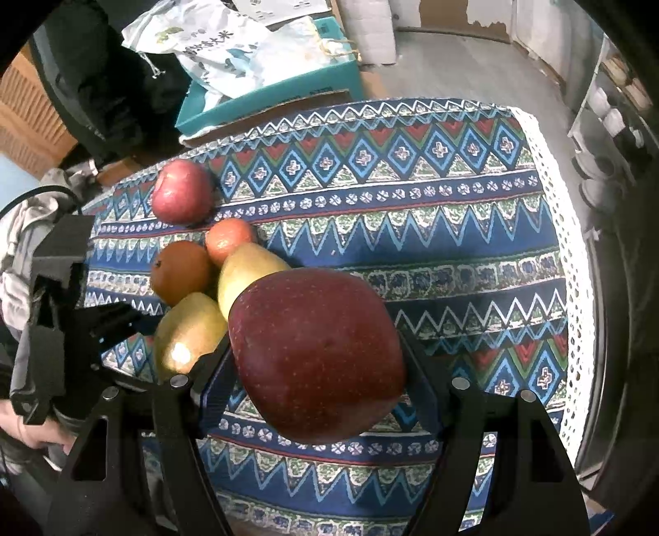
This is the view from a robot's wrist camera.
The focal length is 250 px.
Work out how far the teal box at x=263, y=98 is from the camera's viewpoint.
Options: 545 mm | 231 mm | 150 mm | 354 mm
354 mm
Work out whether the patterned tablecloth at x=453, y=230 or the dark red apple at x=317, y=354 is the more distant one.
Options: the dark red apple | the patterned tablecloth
the patterned tablecloth
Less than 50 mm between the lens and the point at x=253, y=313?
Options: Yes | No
No
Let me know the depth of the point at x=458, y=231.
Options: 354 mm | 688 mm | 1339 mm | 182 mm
182 mm
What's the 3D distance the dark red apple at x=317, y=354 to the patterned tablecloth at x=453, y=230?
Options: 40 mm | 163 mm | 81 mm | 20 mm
163 mm
